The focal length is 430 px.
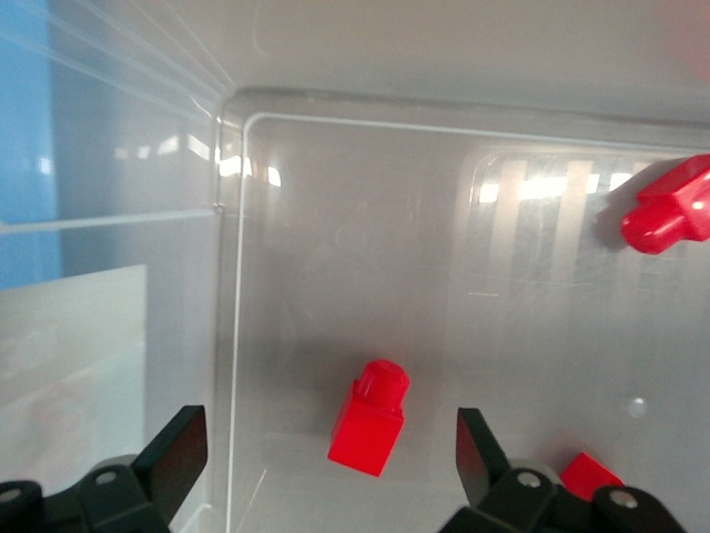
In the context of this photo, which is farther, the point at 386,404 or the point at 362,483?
the point at 362,483

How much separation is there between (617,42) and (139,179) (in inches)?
10.98

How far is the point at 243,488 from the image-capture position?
0.917ft

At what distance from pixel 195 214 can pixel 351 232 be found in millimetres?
93

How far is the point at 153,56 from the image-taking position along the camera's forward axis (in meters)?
0.242

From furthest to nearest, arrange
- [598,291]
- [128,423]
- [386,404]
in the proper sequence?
[598,291], [386,404], [128,423]

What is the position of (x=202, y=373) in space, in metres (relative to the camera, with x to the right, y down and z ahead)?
(-0.098, 0.064, 0.269)

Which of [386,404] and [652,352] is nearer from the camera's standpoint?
[386,404]

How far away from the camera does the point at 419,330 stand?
0.850 ft

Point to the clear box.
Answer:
(333,179)

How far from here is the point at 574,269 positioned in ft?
0.821

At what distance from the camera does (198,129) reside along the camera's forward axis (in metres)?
0.247

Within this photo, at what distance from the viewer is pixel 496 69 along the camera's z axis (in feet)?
0.770

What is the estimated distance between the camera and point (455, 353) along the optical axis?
0.854 feet

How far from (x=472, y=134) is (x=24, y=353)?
0.228 metres

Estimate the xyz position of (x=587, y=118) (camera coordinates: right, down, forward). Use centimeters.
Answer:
(12.7, -8.5, 23.7)

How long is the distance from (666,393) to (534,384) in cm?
8.0

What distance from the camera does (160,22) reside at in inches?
9.41
